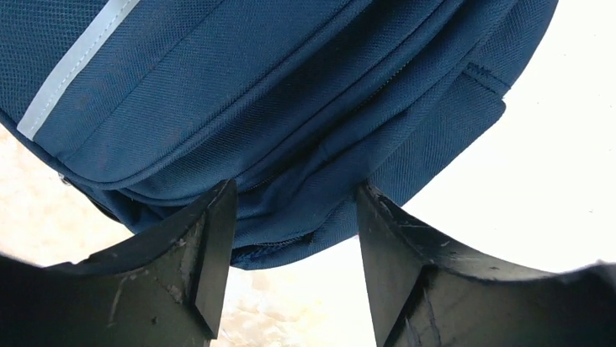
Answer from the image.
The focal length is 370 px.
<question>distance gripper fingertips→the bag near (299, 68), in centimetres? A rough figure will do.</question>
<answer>Approx. 5 centimetres.</answer>
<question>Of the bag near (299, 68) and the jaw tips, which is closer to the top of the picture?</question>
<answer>The bag near (299, 68).</answer>
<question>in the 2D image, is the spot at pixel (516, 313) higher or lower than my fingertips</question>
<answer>Lower.</answer>
